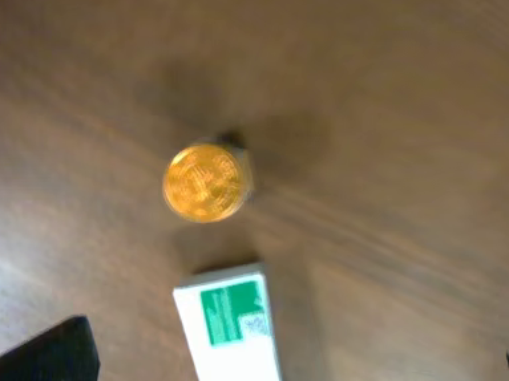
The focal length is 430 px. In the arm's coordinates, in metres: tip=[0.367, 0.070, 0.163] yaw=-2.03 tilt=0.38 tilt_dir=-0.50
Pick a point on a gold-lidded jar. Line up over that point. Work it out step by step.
Gold-lidded jar: pixel (207, 183)
Spot straight below the gripper: (302, 218)
Error right in the image ≈ -0.047 m
Error up in the image ≈ 0.026 m
Image right, in the arm's axes = (cos(yaw), sin(yaw)) = (cos(-2.03), sin(-2.03)) = (-0.443, -0.896)
Image up, in the arm's axes = (-sin(yaw), cos(yaw)) = (0.896, -0.443)
Move = error right × image right + error up × image up = -0.047 × (-0.443, -0.896) + 0.026 × (0.896, -0.443) = (0.044, 0.031) m
New position = tip + move = (0.367, 0.070) + (0.044, 0.031) = (0.411, 0.101) m
Length of the move = √(0.044² + 0.031²) = 0.054 m
Lined up before moving (within 0.02 m)? 0.054 ≥ 0.02, so no
